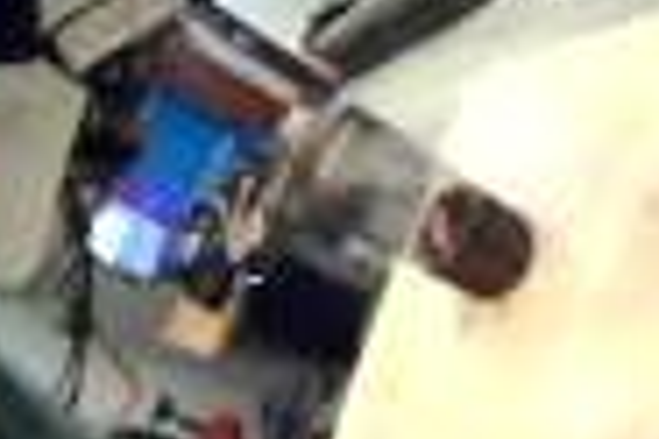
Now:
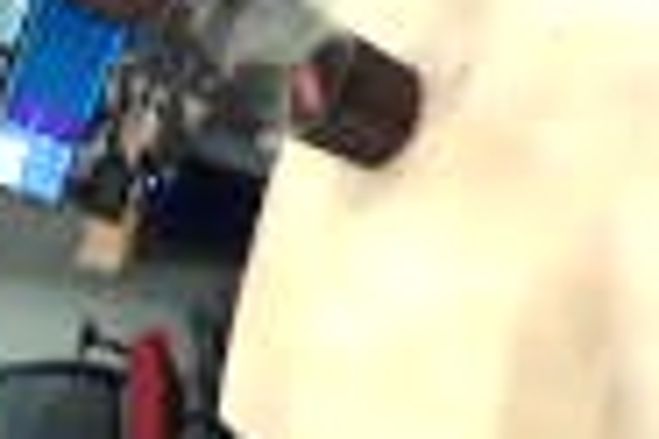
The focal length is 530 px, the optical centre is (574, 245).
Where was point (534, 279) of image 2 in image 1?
[630, 408]
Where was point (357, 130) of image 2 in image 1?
[474, 268]
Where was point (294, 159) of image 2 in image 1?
[406, 281]
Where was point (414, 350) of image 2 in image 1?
out of view
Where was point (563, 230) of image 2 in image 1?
[656, 368]
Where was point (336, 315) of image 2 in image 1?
[444, 424]
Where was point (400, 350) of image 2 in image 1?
out of view
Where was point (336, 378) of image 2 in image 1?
out of view
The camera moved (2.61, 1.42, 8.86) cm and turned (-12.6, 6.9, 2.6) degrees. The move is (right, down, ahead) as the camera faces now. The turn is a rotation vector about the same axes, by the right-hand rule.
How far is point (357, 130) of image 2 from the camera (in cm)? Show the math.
Match in image 1: (474, 268)
Lens distortion: too large to triangulate
Depth by eye ≈ 46.6 cm
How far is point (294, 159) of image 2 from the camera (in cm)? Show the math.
Match in image 1: (406, 281)
Lens distortion: too large to triangulate
Depth by eye ≈ 64.3 cm
